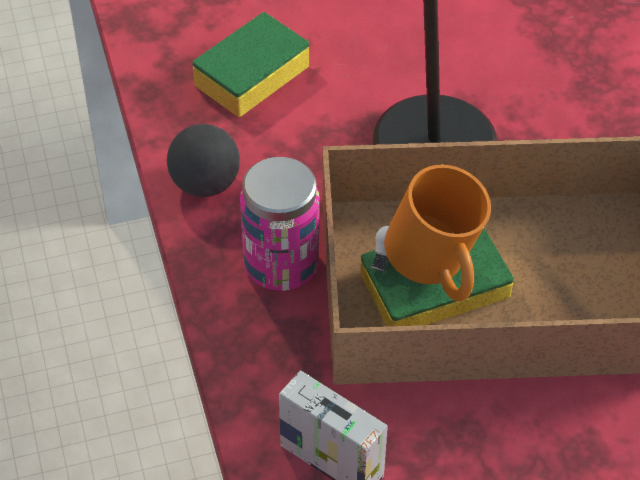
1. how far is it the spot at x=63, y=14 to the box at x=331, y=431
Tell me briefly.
The distance is about 4.7 feet.
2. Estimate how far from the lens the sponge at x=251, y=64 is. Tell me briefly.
The camera is 4.7 feet from the sponge at x=251, y=64.
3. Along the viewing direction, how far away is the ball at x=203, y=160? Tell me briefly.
4.3 feet.
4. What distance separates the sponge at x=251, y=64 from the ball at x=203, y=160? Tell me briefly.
Around 0.5 feet, point to point.
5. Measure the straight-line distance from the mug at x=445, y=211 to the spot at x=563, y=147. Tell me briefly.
roughly 0.4 feet
